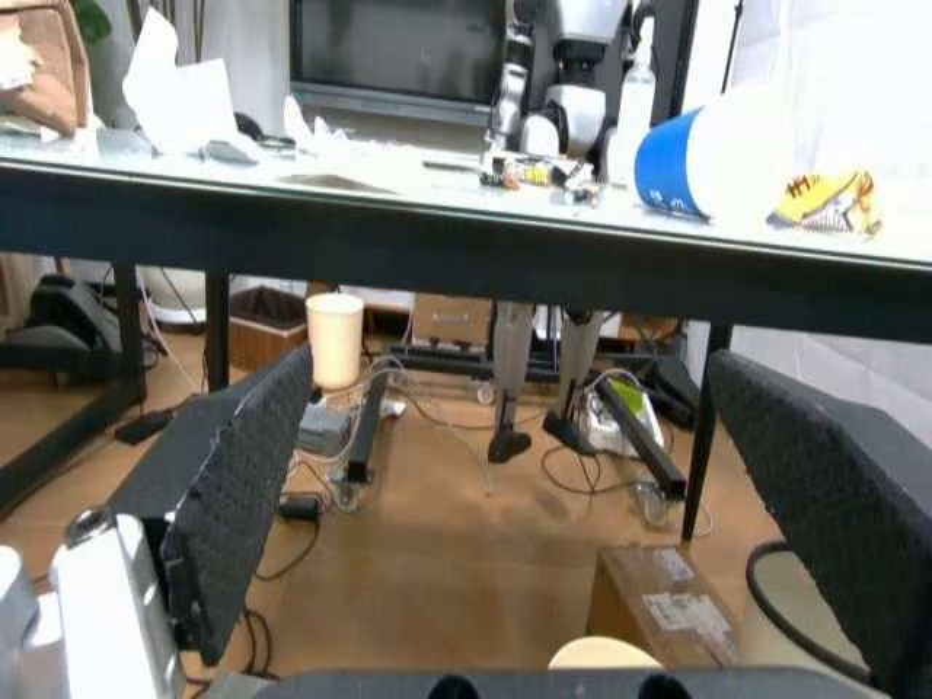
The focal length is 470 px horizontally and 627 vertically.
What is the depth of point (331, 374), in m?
1.996
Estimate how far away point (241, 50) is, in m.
2.442
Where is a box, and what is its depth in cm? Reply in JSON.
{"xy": [656, 603], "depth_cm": 91.1}
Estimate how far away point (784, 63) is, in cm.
175.6
